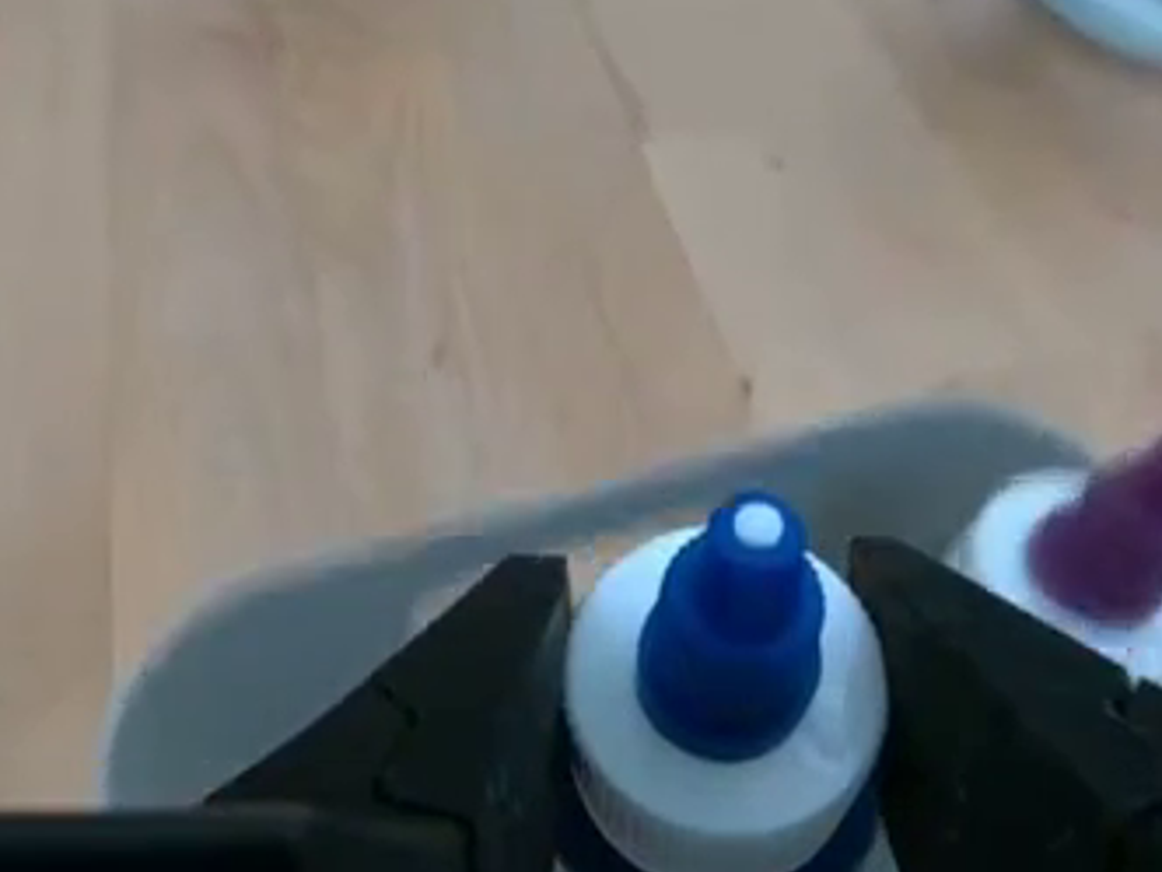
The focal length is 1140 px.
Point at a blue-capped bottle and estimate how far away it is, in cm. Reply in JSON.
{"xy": [722, 660], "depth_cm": 8.4}
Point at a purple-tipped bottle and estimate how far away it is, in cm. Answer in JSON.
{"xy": [1121, 537], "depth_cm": 11.6}
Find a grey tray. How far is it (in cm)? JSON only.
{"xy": [894, 471], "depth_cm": 16.9}
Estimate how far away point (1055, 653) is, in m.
0.080
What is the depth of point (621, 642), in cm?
9.5
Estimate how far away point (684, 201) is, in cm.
31.1
